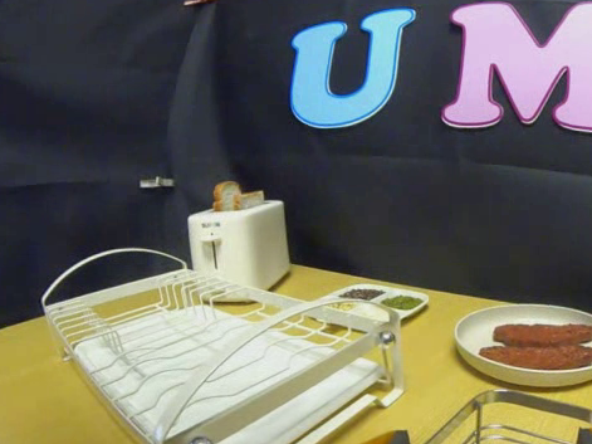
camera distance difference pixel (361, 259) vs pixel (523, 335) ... 42.4 cm.
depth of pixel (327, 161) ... 86.4 cm.
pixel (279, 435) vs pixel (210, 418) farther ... Pixel (279, 435).
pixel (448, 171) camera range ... 68.6 cm.
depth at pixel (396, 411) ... 32.4 cm.
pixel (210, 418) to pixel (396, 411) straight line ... 18.7 cm.
